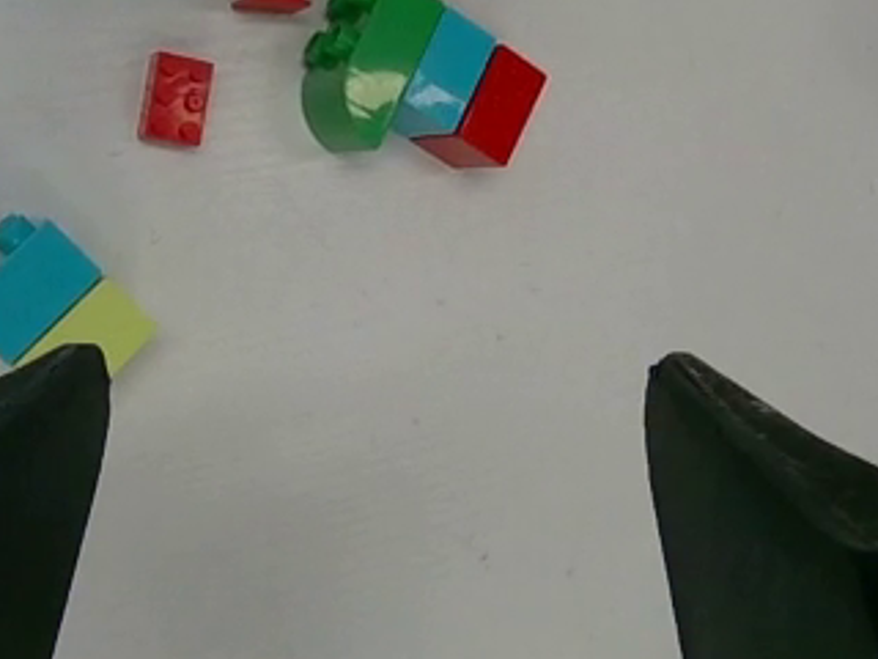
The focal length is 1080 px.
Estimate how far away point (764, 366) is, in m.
0.408
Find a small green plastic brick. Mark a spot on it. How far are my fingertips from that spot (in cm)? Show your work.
Where the fingertips would meet: pixel (369, 371), depth ≈ 14.9 cm
Small green plastic brick: pixel (360, 61), depth ≈ 29.2 cm
Ahead = object depth - fingertip depth = 29.2 - 14.9 = 14.3 cm
Right of the fingertips ≈ -0.8 cm
Down from the fingertips ≈ -6.8 cm
Straight-line distance = √(ahead² + right² + down²) = √(14.3² + (-0.8)² + (-6.8)²) = 15.9 cm
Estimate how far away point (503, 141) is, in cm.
31.6
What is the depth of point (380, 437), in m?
0.335
